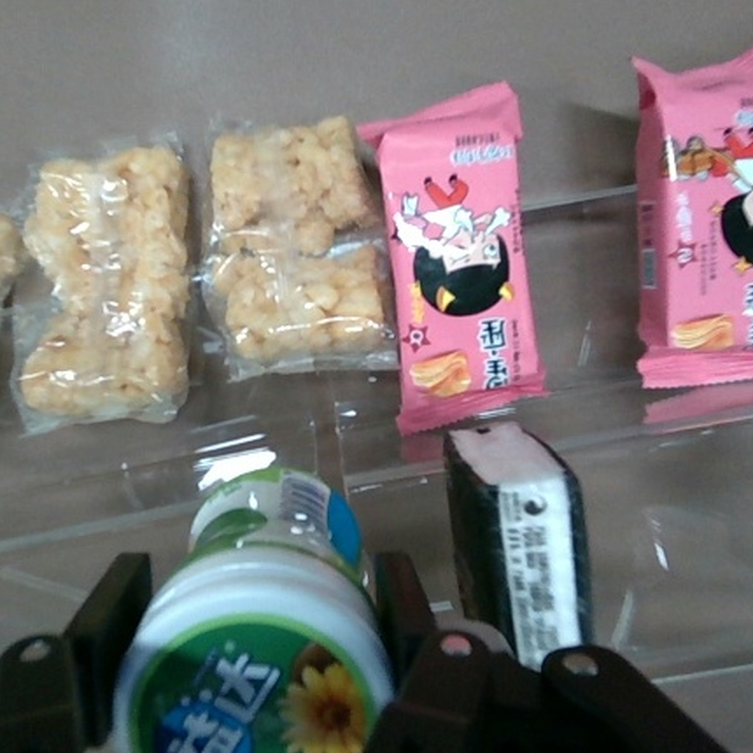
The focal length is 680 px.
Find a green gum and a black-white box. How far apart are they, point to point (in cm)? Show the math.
Green gum: pixel (260, 661), depth ≈ 12.1 cm
Black-white box: pixel (522, 538), depth ≈ 16.7 cm
Gap in the image plane ≈ 6.2 cm
Depth gap = 16.7 − 12.1 = 4.6 cm
Distance = √(gap in the image plane² + depth gap²) = √(6.2² + 4.6²) = 7.7 cm
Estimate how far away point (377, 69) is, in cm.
29.6
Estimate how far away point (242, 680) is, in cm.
12.1
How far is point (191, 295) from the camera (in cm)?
27.6
